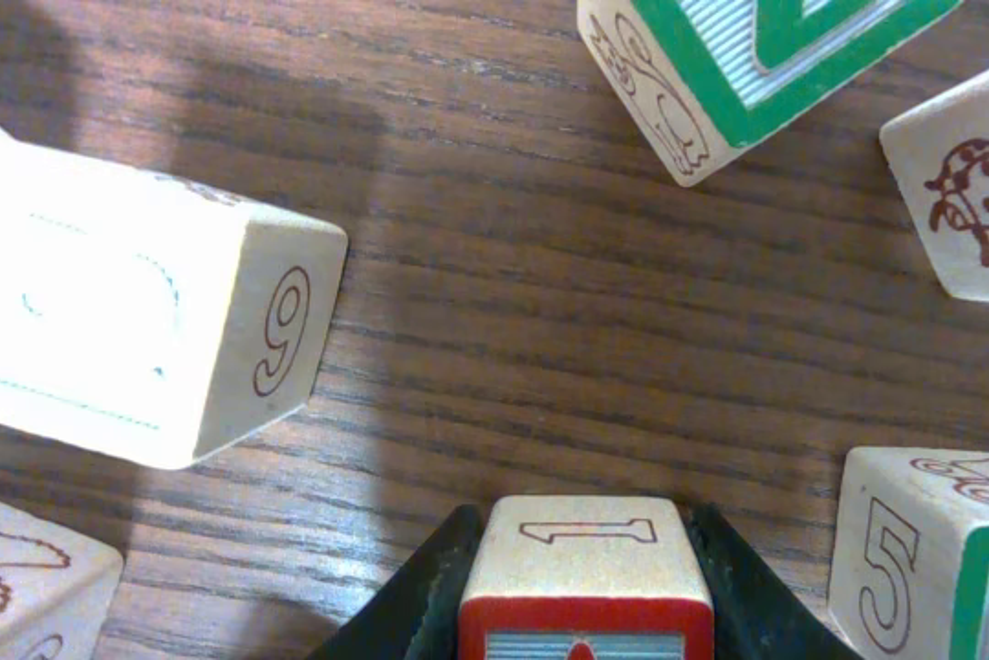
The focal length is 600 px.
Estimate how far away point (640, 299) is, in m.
0.093
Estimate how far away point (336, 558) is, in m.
0.098
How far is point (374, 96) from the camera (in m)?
0.090
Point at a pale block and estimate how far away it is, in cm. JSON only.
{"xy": [585, 587], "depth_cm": 6.9}
